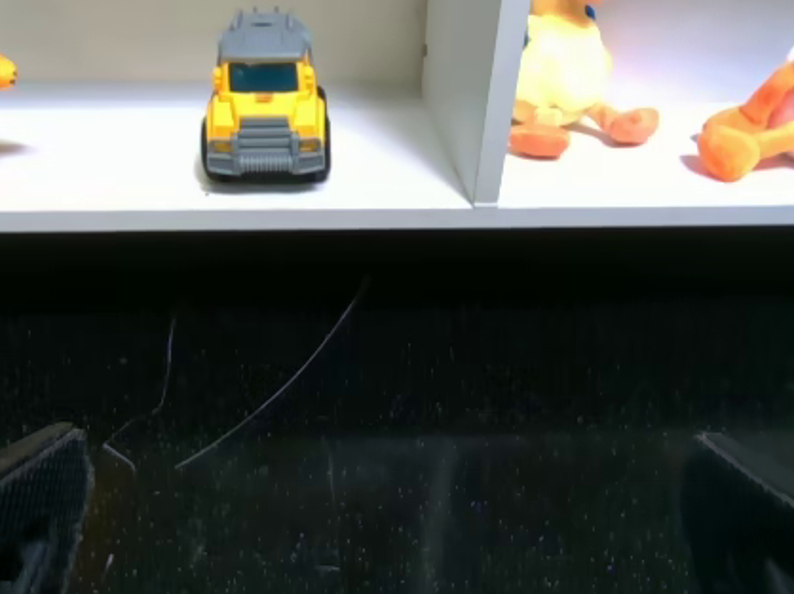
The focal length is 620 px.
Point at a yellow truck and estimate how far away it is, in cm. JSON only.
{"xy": [264, 141], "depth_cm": 28.2}
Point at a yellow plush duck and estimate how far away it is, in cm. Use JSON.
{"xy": [568, 61], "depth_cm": 33.6}
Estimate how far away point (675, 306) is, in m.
0.396
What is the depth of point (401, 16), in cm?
42.3
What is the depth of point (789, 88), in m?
0.315
